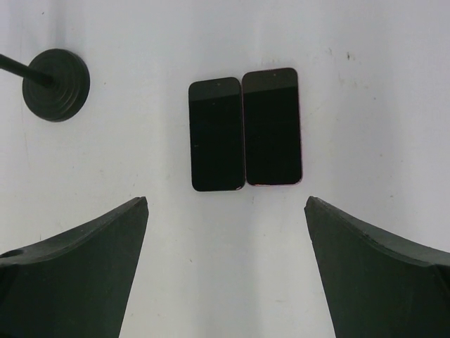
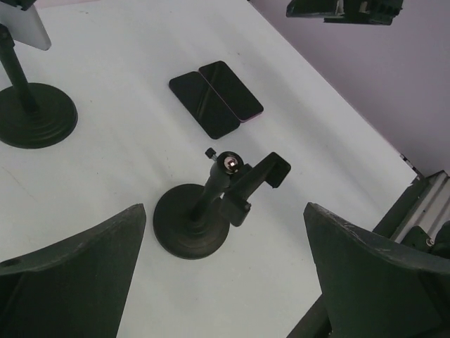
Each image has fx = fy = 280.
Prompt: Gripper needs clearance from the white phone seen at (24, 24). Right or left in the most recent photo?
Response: Right.

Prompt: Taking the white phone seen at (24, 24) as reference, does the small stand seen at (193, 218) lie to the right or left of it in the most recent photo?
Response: Right.

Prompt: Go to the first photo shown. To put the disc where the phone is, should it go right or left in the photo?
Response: Right.

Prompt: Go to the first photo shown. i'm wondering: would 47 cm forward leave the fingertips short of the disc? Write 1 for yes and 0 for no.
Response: 0

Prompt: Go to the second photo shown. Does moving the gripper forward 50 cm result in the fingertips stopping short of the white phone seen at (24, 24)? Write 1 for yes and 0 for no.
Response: 0

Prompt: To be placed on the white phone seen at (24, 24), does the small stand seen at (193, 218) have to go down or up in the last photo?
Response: Up.

